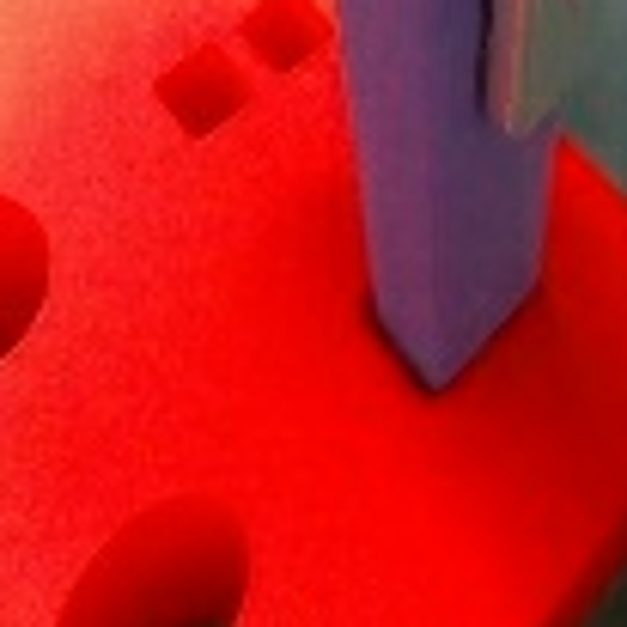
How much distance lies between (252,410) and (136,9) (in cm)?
9.1

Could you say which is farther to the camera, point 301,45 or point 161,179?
point 301,45

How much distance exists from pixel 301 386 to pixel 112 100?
7.3 centimetres

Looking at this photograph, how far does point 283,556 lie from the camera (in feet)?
0.585

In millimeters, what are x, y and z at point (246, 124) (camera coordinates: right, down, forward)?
(-15, -33, 222)

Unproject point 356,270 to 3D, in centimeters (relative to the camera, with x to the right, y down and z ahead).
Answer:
(0.9, -0.7, 20.4)

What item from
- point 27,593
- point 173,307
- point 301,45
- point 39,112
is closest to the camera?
point 27,593

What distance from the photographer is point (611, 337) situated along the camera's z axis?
0.198 m

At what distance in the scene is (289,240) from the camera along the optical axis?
20.8cm

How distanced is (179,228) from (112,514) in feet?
0.166

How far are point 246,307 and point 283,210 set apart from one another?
0.020 metres

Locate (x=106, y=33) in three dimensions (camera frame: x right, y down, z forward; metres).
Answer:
(-0.050, -0.051, 0.235)

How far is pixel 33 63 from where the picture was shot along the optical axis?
0.230 metres

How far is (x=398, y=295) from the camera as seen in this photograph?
7.09 inches

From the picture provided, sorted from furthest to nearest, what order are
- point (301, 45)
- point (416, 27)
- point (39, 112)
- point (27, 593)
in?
1. point (301, 45)
2. point (39, 112)
3. point (27, 593)
4. point (416, 27)

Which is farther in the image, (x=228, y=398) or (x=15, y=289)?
(x=15, y=289)

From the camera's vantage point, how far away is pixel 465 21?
0.128m

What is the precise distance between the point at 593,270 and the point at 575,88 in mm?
104

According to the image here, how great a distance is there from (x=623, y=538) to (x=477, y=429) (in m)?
0.038

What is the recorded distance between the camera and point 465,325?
18.4 cm

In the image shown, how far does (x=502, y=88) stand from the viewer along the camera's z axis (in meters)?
0.134

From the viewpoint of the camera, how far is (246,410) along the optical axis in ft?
0.627

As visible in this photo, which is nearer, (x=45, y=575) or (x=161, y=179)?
(x=45, y=575)
